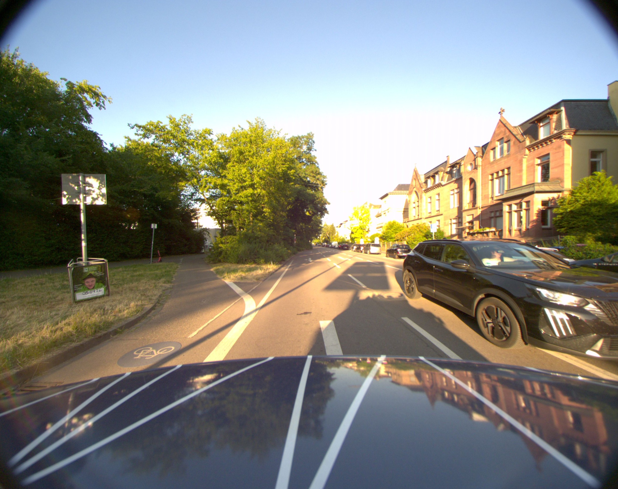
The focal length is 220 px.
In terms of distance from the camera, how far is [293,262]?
64.8 ft

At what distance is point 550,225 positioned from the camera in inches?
693

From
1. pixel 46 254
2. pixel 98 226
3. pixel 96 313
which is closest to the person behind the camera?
pixel 96 313

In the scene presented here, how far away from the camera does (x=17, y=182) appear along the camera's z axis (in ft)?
33.8

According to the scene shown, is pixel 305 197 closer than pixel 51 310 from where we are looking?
No

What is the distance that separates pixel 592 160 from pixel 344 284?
24531 millimetres

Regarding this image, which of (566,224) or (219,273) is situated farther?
(566,224)

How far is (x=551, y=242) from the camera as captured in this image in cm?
1439

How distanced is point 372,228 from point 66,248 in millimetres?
67808

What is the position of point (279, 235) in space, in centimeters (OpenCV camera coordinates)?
(-366, -136, 2585)

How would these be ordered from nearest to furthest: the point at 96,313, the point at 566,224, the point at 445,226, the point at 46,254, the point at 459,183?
the point at 96,313
the point at 46,254
the point at 566,224
the point at 459,183
the point at 445,226

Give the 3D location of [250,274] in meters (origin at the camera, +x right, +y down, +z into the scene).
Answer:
(-3.05, 1.43, 11.19)

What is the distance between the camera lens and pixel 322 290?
766 centimetres

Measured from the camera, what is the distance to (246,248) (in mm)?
15031

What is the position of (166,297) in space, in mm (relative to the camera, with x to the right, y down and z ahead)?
(-4612, 1612, 6968)

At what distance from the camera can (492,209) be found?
2348cm

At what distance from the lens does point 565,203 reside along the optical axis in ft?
48.7

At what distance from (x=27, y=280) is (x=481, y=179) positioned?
36.4m

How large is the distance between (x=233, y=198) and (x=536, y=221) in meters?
24.1

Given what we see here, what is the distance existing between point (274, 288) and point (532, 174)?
25.5 m

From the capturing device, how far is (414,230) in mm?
32334

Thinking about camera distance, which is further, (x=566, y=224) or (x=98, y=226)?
(x=98, y=226)

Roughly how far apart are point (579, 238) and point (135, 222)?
33080 mm
